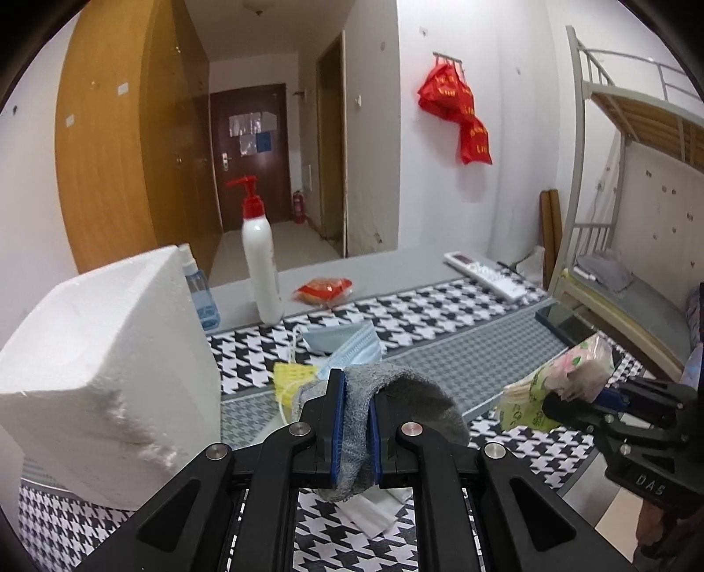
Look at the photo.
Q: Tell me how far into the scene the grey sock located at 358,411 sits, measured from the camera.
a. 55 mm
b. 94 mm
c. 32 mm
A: b. 94 mm
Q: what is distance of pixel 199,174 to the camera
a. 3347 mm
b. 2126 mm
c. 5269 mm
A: b. 2126 mm
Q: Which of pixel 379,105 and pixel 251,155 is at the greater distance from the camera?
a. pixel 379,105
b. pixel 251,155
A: b. pixel 251,155
